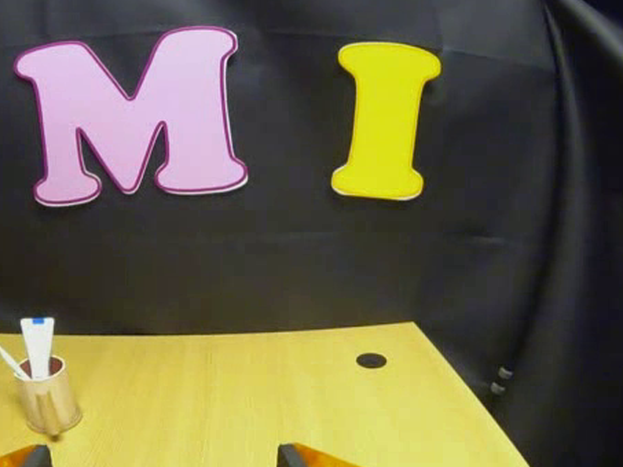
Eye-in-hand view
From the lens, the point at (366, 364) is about 756 mm away.
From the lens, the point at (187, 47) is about 623 mm away.
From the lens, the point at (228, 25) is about 628 mm away.
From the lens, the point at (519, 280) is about 906 mm away.
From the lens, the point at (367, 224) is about 797 mm away.
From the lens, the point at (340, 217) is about 783 mm away.
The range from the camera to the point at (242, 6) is 621 mm.
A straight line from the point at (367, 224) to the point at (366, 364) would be 279 mm long.
